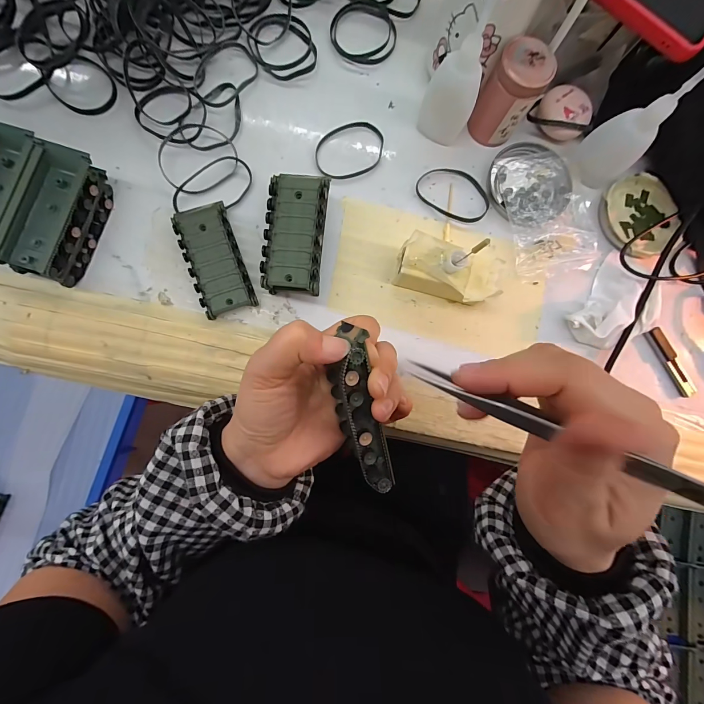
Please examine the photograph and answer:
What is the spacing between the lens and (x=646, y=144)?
0.881 feet

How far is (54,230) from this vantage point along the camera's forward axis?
0.25 meters

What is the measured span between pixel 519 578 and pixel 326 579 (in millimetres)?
292

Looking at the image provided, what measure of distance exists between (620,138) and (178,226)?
378 mm

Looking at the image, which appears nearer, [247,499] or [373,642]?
[247,499]

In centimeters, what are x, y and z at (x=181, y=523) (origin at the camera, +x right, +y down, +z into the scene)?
(-10.8, 10.9, 20.6)

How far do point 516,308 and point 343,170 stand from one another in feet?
0.67

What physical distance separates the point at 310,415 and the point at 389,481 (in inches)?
2.47

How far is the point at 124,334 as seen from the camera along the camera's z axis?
264mm

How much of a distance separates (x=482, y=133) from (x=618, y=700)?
0.45m

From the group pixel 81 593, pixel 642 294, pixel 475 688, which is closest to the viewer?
pixel 81 593

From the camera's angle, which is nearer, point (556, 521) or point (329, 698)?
point (556, 521)

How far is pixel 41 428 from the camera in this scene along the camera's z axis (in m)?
0.51

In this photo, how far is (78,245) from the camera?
260 millimetres

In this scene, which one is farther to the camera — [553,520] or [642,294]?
[642,294]

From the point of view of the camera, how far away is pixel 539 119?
1.026 ft

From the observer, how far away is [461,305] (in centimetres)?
29.5

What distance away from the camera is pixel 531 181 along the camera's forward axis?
0.31 metres

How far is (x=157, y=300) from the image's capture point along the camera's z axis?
27.7 cm

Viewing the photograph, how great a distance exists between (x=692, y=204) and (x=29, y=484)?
35.72 inches

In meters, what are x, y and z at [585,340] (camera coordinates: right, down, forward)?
(0.209, -0.010, 0.290)

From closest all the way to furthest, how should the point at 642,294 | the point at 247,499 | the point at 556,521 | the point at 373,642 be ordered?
the point at 556,521 < the point at 247,499 < the point at 642,294 < the point at 373,642

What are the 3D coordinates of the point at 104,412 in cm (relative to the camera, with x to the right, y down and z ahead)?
(-41.8, 10.2, 54.6)
